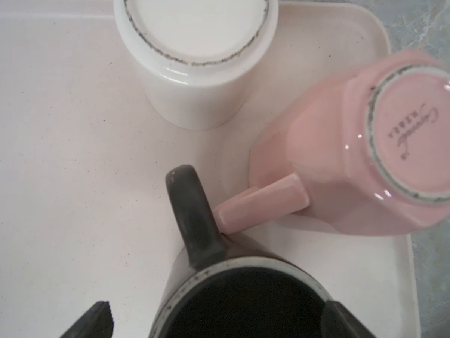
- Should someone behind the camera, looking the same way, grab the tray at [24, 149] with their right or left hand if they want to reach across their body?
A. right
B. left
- A
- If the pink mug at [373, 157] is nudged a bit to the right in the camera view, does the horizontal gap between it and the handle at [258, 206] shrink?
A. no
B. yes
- A
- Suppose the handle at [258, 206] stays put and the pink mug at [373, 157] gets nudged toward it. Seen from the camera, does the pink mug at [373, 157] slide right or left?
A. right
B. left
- B
